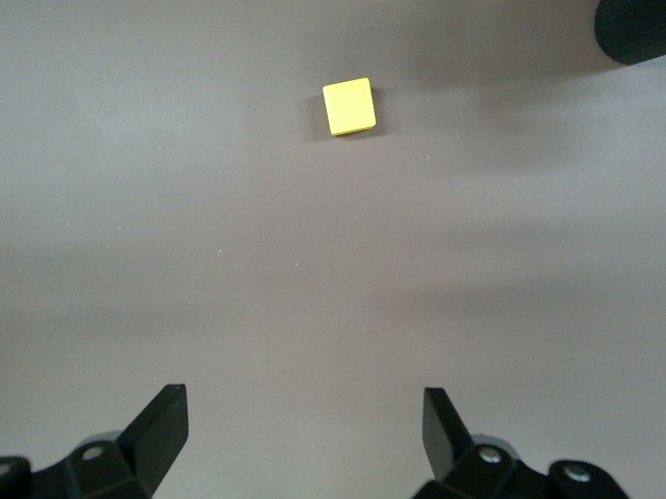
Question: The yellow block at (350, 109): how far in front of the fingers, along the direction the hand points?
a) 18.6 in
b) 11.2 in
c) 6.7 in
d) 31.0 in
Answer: b)

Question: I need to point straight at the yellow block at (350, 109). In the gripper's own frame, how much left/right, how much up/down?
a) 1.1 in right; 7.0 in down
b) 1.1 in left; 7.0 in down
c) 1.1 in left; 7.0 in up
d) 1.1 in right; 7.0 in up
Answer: d)

